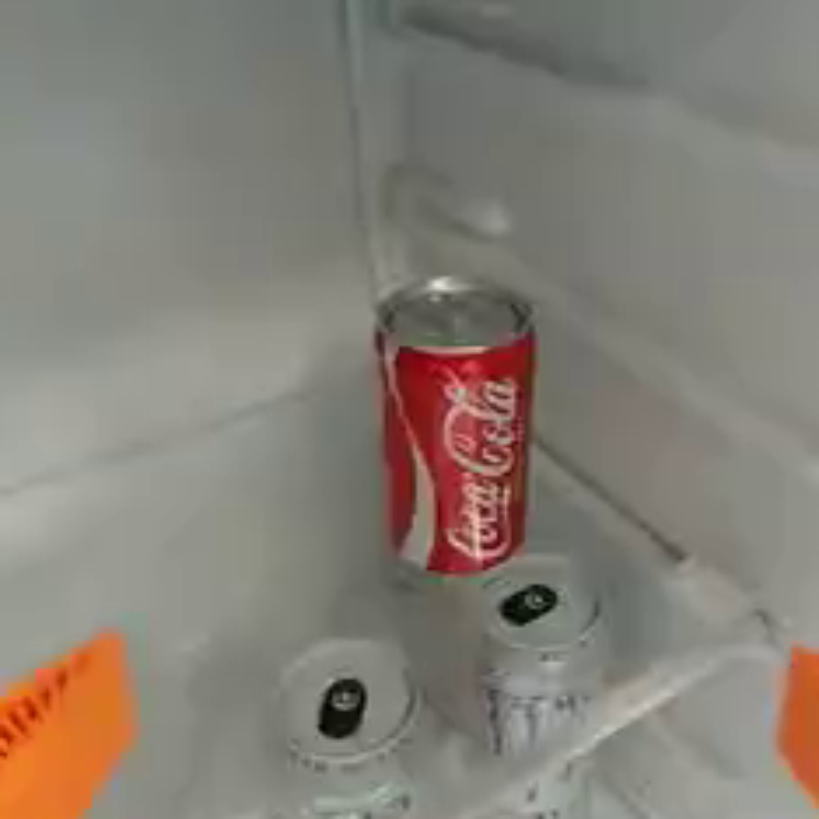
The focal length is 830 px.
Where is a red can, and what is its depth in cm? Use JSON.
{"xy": [453, 337], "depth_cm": 27.7}
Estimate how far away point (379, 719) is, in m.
0.30
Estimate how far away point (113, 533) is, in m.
0.42
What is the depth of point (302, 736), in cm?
29.7
